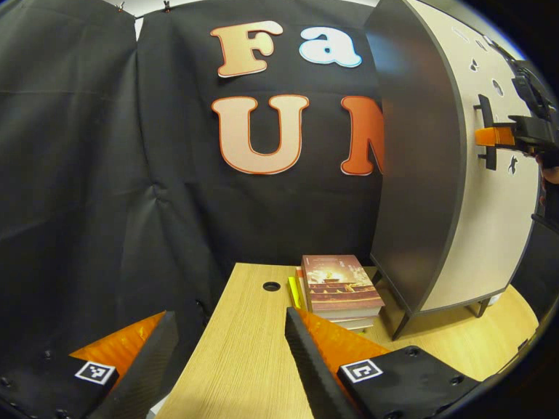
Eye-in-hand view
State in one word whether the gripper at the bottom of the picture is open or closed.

Open

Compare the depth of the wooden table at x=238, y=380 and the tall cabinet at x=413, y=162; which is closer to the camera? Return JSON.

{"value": "wooden table"}

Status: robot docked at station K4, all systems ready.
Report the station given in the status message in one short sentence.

The robot is docked at station K4.

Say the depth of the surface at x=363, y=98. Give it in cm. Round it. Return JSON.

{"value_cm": 74}

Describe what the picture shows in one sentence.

A gripper with orange-and-black fingers faces a wooden surface with a stack of books on it, beside a dark-sided cabinet with a pale door, while large decorative letters hang on a black cloth behind.

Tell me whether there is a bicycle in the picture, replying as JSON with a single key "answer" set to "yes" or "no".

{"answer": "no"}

